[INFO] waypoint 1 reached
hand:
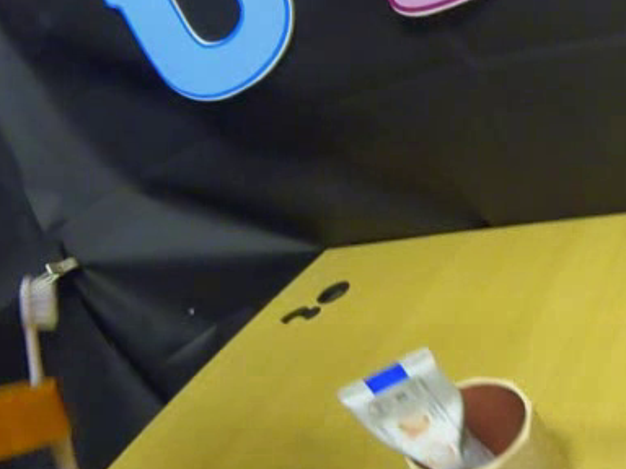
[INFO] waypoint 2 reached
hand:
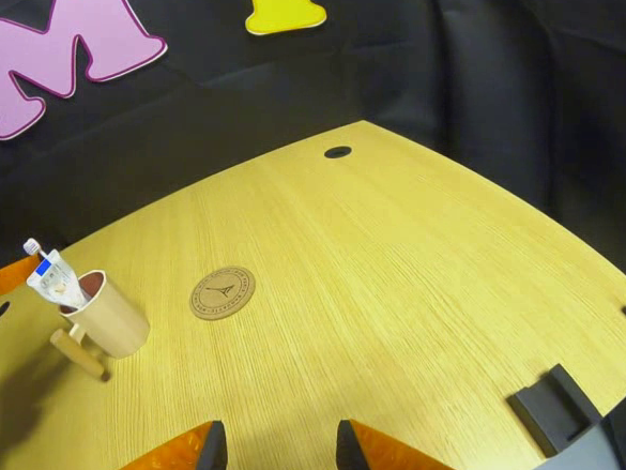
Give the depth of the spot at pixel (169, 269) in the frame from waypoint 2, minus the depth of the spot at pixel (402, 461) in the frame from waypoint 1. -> 4 in
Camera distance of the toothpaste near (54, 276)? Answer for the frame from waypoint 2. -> 11 in
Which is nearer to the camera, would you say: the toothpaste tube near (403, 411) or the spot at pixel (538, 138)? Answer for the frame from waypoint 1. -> the toothpaste tube near (403, 411)
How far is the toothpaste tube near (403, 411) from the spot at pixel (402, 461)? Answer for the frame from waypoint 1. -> 8 in
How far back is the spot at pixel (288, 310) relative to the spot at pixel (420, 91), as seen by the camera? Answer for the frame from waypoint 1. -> 9 in
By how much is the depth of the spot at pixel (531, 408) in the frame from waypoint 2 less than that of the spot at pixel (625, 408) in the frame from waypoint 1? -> 4 in
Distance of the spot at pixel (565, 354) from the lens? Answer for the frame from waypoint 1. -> 15 in
